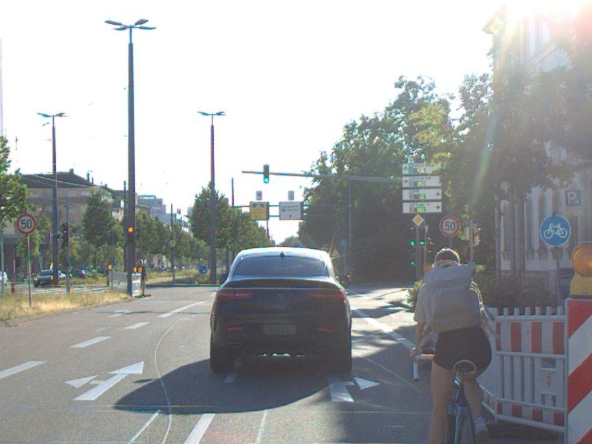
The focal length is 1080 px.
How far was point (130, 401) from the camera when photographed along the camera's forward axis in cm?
1212

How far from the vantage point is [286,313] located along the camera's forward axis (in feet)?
46.6

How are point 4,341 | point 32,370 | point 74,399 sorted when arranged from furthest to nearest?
point 4,341 → point 32,370 → point 74,399

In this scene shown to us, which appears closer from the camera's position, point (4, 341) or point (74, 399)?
point (74, 399)

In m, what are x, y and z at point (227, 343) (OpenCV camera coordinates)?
(-0.90, 1.53, 14.21)

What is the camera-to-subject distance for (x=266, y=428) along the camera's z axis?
402 inches

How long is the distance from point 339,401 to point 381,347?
8374 mm

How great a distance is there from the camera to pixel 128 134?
167ft

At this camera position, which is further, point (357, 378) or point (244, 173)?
point (244, 173)

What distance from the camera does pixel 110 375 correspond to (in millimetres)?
14877

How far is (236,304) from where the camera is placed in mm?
14281

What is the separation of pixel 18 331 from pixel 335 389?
13.2 meters

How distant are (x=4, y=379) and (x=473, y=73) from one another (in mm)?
19505

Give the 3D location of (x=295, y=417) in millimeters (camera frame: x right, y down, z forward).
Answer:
(-6, 1898, 10875)

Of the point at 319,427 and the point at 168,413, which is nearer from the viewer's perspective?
the point at 319,427

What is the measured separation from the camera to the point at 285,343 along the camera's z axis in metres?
14.2

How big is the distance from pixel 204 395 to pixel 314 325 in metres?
2.20

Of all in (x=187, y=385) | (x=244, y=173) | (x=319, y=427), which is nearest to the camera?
(x=319, y=427)

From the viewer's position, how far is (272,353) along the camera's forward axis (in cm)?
1460

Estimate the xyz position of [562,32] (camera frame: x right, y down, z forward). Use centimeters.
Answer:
(469, -317, 1890)

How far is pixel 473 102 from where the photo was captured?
98.6ft

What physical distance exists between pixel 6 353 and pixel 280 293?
6522 millimetres

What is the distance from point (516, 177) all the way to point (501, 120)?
5.55ft
